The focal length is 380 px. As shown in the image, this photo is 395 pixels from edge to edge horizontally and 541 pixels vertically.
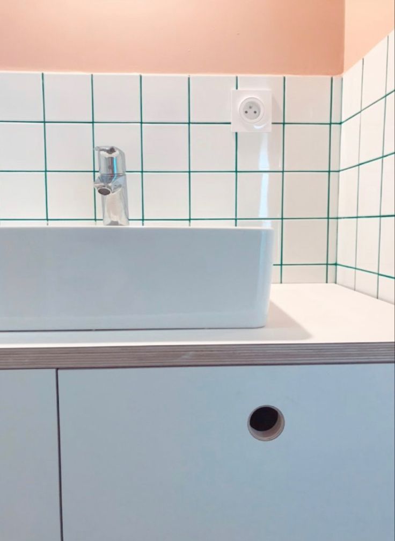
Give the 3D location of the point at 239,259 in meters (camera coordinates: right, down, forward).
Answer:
(0.07, -0.02, 0.62)

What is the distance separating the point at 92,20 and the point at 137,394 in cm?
91

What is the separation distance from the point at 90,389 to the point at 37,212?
601mm

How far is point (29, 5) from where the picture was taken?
92 centimetres

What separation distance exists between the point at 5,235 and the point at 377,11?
88 centimetres

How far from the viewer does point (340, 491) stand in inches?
22.4

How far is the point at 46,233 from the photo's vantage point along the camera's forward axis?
595mm

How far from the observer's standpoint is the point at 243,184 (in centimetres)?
99

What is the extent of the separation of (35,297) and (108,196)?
0.32m

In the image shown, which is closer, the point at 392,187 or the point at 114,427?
the point at 114,427

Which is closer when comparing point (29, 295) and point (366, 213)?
point (29, 295)

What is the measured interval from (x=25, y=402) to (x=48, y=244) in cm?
24

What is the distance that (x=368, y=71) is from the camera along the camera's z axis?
847 millimetres

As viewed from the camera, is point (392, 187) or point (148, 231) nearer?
point (148, 231)

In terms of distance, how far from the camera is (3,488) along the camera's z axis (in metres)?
0.56

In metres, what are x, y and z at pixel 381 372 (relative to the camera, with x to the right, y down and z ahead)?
(0.27, 0.15, 0.55)

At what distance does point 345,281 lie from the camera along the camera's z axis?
3.25ft

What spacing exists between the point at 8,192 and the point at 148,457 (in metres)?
0.75

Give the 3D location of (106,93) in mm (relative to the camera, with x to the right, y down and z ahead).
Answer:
(-230, -447, 951)

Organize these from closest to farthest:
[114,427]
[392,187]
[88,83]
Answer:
[114,427], [392,187], [88,83]

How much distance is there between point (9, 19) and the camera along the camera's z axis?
927 millimetres

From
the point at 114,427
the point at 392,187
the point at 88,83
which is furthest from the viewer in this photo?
the point at 88,83

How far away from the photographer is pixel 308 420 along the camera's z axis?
56cm
